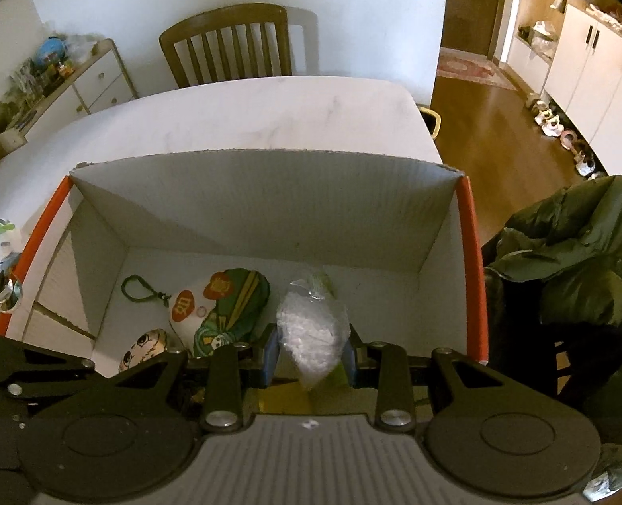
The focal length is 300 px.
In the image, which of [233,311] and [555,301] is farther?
[555,301]

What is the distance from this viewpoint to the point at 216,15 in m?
0.71

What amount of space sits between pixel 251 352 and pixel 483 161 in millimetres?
1601

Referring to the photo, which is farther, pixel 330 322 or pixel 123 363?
pixel 123 363

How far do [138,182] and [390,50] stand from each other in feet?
3.56

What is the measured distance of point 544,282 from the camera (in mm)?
428

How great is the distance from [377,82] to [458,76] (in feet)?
6.65

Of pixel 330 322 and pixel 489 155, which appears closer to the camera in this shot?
pixel 330 322

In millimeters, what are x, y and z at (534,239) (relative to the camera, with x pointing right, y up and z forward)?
(438, 29, 464)

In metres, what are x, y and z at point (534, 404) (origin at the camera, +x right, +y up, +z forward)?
(0.052, -0.035, 0.048)

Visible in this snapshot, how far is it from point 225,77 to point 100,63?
1.759ft

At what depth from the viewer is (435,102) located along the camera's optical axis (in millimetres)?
1589

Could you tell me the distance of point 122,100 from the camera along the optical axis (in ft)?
3.10

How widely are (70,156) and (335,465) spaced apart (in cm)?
58.7

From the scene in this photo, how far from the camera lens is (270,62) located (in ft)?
2.86

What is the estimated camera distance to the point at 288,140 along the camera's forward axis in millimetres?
314

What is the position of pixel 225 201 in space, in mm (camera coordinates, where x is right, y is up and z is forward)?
(-55, 33, 185)

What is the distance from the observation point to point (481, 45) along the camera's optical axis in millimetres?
1864

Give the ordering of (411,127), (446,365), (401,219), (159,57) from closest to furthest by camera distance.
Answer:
1. (446,365)
2. (401,219)
3. (411,127)
4. (159,57)

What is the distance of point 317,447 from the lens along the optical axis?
0.146 ft

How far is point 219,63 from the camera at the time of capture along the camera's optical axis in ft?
2.90

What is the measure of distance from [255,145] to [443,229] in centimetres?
23.3

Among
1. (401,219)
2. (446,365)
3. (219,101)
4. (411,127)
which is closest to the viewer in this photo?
(446,365)
